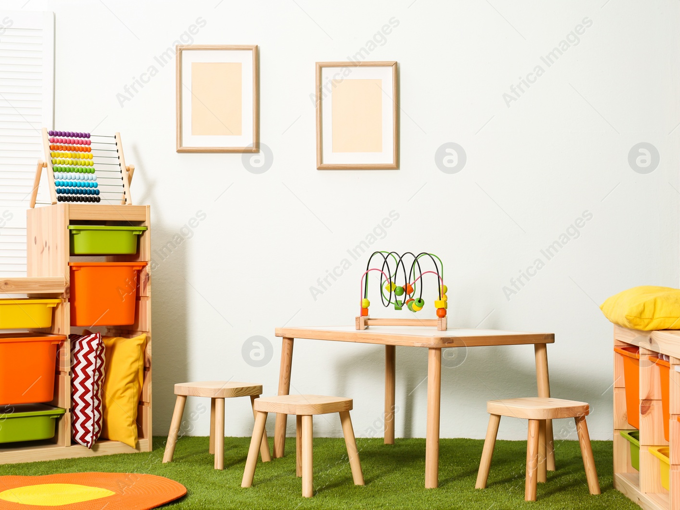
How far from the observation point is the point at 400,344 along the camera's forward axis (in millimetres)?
2425

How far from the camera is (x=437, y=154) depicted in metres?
3.42

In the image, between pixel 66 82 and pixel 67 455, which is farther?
pixel 66 82

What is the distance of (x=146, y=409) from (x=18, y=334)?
696 millimetres

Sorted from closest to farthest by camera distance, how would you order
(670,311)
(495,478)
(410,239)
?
(670,311)
(495,478)
(410,239)

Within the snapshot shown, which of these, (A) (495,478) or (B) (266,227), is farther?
(B) (266,227)

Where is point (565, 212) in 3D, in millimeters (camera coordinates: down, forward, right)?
(-219, 3374, 1157)

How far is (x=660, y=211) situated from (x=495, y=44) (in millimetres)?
1202

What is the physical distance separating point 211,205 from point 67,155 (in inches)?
28.2

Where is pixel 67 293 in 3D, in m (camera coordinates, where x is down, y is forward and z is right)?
(0.17, 2.96, -1.20)

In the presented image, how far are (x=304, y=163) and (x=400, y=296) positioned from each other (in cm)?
85

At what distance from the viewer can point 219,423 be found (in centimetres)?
271

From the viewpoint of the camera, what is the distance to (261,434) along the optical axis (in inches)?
95.2

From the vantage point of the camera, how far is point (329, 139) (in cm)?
342

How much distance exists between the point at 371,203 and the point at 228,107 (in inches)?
34.9

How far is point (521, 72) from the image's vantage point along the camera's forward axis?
3.40 meters

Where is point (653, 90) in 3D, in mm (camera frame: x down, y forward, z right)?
(-841, 3360, 1603)

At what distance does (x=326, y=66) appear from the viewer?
3414 mm

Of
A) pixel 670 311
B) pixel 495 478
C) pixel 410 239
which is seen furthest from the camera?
pixel 410 239

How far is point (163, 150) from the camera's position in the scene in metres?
3.45

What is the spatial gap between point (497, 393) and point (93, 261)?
85.2 inches

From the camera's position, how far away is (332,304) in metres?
3.42
